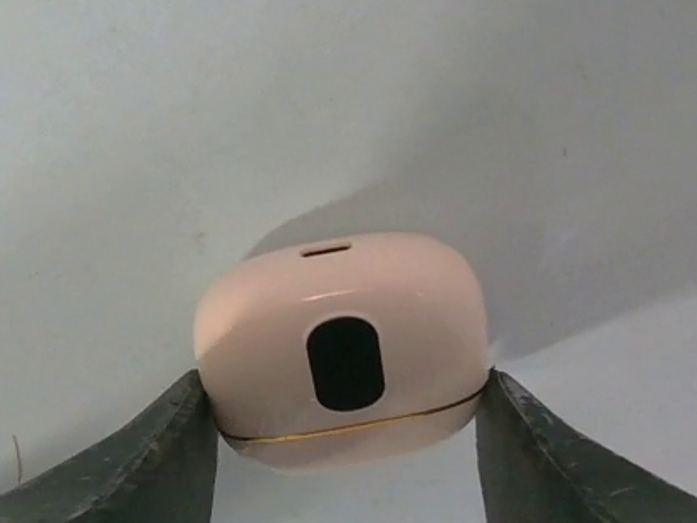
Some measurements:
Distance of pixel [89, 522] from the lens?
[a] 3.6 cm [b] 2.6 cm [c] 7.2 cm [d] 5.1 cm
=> [c]
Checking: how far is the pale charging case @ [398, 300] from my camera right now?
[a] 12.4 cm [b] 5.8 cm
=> [a]
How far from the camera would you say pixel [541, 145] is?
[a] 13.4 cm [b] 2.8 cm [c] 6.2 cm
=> [a]
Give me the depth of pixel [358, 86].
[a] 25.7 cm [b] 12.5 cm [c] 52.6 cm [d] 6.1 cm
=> [b]
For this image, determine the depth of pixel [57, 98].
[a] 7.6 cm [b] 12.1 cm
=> [b]
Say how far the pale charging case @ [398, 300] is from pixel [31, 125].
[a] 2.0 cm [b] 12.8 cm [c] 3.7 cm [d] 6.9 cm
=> [d]
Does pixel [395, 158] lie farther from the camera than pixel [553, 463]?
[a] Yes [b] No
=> [a]
